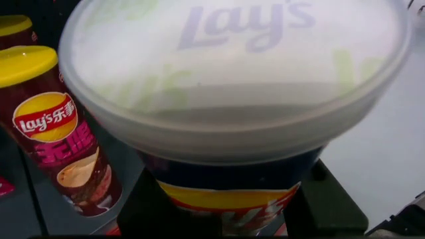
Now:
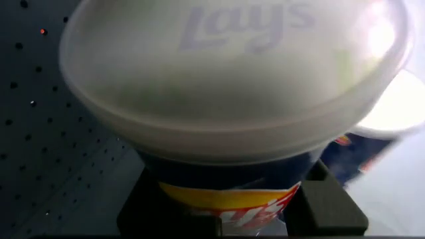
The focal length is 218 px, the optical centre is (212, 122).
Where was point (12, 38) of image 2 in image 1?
out of view
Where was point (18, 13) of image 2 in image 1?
out of view
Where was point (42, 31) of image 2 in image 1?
out of view
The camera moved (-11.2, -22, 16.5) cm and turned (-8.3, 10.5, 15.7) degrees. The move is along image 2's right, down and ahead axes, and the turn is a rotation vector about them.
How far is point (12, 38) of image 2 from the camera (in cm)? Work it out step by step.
Same point in image 1: out of view, so can't triangulate
Depth by eye: about 19.7 cm
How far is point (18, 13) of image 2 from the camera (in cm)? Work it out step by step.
Same point in image 1: out of view, so can't triangulate
Depth by eye: about 19.6 cm
